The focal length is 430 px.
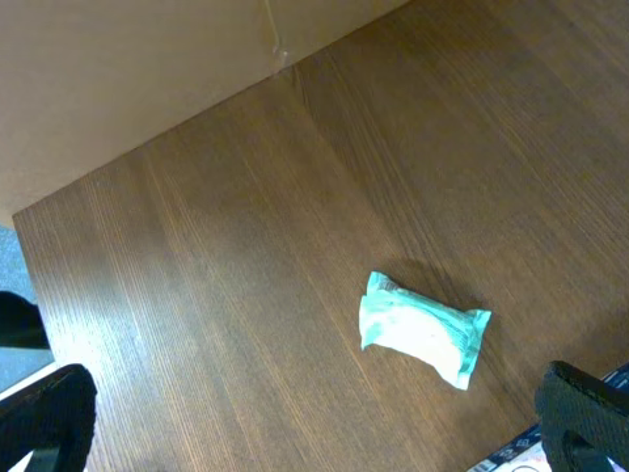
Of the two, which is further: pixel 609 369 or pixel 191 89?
pixel 191 89

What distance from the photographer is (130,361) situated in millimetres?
453

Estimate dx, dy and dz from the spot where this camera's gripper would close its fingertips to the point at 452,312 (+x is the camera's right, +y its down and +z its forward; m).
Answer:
(0.122, 0.035, 0.284)

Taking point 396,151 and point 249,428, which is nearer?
point 249,428

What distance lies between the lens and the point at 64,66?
412 millimetres

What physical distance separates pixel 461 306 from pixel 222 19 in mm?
388

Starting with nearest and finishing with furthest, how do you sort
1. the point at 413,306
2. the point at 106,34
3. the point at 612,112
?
1. the point at 413,306
2. the point at 106,34
3. the point at 612,112

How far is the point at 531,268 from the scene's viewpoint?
42.3 centimetres

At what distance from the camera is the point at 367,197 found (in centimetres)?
47.7

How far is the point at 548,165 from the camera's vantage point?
1.503ft

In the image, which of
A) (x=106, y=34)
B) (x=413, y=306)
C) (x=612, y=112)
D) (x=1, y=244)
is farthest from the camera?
(x=1, y=244)

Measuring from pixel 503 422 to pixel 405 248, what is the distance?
0.619 ft

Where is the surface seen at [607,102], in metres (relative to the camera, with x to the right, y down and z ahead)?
(0.339, -0.154, 0.474)

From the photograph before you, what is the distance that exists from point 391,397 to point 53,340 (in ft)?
1.211

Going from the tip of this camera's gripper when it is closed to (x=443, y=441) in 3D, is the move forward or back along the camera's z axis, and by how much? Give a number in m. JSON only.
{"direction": "forward", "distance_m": 0.287}

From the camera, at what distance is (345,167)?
49.4 centimetres

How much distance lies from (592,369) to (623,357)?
31 millimetres

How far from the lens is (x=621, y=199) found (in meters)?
0.433

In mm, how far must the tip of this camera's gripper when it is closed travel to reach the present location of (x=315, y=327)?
346

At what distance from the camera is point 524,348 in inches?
15.69

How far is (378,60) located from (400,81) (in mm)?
44

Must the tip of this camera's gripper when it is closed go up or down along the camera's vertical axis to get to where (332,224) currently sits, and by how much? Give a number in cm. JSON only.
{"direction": "up", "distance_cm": 4.6}

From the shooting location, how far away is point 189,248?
0.488 m

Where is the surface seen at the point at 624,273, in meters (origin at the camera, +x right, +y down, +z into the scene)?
(0.309, 0.037, 0.407)

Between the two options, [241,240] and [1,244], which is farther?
[1,244]

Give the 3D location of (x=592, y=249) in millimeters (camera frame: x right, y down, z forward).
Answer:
(285, 14, 420)

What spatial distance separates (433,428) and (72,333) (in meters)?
0.390
